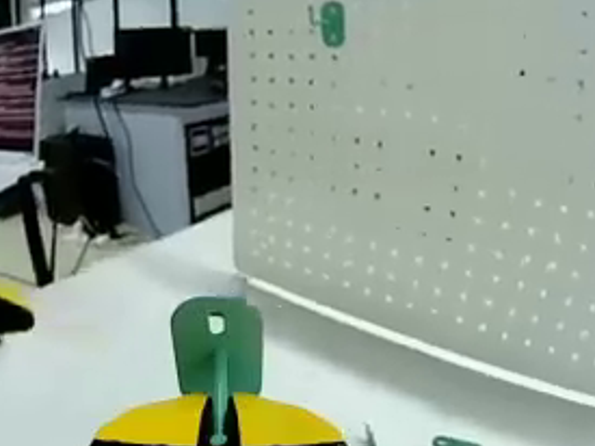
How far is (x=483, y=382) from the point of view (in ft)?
1.349

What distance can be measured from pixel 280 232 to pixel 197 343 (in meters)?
0.408

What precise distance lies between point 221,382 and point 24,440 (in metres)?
0.314

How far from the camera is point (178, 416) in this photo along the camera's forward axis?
90mm

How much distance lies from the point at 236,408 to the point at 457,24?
35.0 cm

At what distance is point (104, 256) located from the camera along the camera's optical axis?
7.378 feet

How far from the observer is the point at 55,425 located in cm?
33.0

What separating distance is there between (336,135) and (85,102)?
2.552 meters

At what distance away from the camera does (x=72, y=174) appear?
2.410 metres

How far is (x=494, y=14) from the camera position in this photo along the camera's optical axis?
1.053ft

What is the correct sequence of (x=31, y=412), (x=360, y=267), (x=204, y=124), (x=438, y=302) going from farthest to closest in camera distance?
(x=204, y=124) → (x=360, y=267) → (x=438, y=302) → (x=31, y=412)

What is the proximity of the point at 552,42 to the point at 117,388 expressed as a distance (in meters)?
0.480

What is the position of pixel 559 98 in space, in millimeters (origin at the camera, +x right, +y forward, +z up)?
(214, 314, 92)

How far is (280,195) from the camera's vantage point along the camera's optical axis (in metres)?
0.513

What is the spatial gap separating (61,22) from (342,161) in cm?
582.6

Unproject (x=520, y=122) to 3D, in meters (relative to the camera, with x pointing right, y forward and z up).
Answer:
(0.187, 0.340, 0.077)

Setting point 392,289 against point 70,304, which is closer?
point 392,289

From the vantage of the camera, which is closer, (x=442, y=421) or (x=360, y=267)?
(x=442, y=421)

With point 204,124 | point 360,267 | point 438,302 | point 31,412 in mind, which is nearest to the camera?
point 31,412

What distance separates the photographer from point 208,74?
3459 millimetres

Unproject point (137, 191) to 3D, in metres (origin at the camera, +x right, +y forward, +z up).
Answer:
(-0.907, 2.488, 0.173)

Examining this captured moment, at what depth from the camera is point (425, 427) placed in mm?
362

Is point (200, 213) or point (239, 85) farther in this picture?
point (200, 213)
